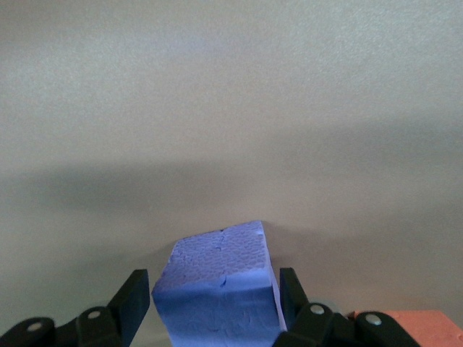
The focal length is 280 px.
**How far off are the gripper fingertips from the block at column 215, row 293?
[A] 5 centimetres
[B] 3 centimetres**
[B] 3 centimetres

